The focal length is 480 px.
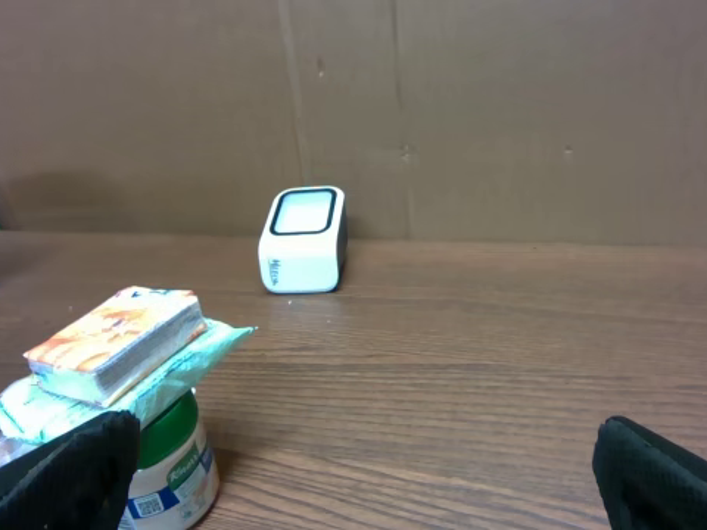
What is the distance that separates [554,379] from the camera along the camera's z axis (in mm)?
368

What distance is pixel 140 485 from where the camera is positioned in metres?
0.259

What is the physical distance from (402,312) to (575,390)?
18.2 centimetres

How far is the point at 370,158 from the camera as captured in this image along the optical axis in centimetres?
62.4

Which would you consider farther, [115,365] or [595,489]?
[595,489]

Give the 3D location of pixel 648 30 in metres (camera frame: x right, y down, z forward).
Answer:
(0.297, -0.236, 0.465)

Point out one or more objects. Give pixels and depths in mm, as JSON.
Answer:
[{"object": "small green-lidded jar", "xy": [167, 457], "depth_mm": 263}, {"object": "brown cardboard wall", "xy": [491, 103], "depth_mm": 546}]

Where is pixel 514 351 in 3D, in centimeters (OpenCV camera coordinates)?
(13.9, 7.4, 40.6)

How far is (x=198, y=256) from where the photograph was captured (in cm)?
68.2

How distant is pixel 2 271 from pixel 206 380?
0.503 metres

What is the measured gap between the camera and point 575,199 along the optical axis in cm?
56.1

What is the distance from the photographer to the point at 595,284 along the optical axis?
489 millimetres

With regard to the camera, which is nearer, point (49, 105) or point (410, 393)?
point (410, 393)

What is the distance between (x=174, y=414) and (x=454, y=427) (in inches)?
7.37

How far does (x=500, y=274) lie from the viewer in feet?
1.749

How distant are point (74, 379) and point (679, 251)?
598mm

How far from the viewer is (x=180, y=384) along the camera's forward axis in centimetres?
26.6

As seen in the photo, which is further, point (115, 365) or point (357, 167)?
point (357, 167)
